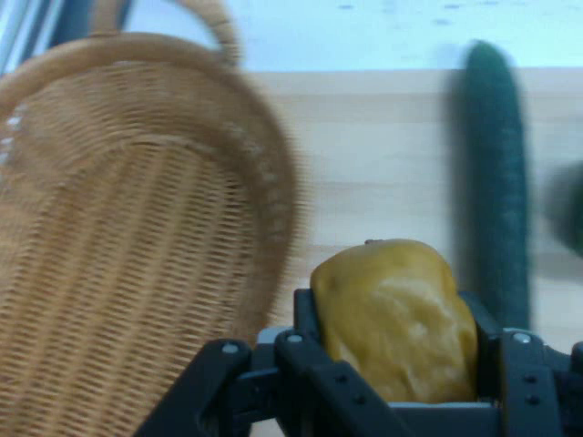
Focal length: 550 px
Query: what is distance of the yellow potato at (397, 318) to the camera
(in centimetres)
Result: About 14.7 centimetres
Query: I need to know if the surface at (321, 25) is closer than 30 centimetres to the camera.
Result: No
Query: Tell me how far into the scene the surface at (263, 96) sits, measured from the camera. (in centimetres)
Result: About 34.3 centimetres
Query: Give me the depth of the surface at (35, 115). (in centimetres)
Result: About 40.4 centimetres
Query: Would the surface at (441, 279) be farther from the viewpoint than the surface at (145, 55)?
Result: No
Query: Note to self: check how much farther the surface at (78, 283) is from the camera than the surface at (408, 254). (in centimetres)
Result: About 24.0 centimetres
